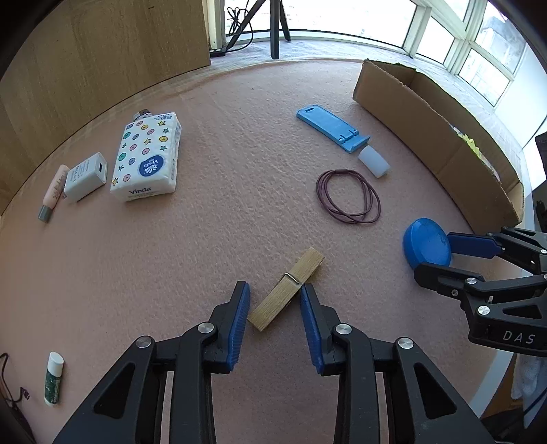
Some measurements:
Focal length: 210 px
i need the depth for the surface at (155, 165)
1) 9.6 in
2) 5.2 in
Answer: 2) 5.2 in
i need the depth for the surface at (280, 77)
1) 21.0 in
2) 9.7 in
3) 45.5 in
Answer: 2) 9.7 in
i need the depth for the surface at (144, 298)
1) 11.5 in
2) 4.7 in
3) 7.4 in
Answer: 2) 4.7 in
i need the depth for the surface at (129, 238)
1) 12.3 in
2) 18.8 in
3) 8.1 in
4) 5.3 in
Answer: 4) 5.3 in
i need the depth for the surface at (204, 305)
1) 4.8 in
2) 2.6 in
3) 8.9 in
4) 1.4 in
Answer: 1) 4.8 in
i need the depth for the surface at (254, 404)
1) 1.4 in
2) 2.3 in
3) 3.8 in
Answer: 3) 3.8 in
